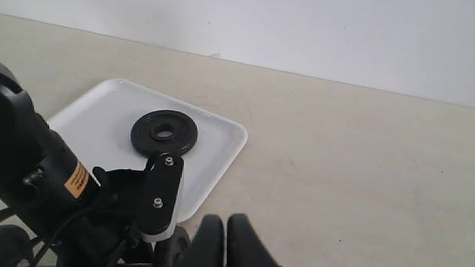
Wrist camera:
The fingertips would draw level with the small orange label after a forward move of 14.5 centimetres.
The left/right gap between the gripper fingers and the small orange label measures 10.6 centimetres left.
